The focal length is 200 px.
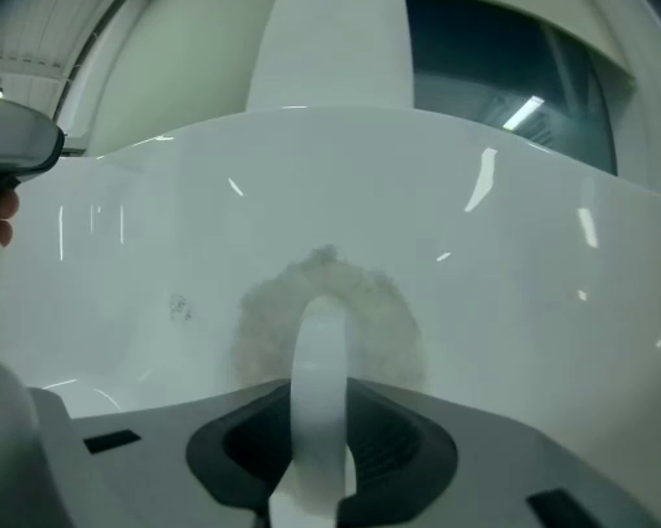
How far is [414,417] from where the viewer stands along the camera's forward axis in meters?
0.056

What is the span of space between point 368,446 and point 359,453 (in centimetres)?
1.1

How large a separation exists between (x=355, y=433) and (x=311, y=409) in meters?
0.026

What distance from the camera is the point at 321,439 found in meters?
0.077

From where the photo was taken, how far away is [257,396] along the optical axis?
0.079 meters

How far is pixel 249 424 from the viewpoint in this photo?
0.058m

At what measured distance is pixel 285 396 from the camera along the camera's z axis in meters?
0.085

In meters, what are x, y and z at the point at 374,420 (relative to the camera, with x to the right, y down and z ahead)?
(0.019, 0.068, 0.069)

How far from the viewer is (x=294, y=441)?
7.8cm

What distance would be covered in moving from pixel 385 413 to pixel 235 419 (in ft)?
0.193

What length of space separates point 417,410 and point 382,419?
16 mm

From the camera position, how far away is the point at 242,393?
79mm

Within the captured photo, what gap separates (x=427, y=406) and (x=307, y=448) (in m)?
0.065

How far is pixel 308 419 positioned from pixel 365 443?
0.030m

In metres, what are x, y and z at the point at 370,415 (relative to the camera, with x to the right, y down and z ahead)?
(0.018, 0.067, 0.072)

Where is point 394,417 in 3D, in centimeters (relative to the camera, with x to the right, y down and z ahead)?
(2.5, 5.9, 6.1)

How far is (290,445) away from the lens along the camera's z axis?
77 mm

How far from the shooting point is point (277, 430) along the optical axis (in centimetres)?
7.2
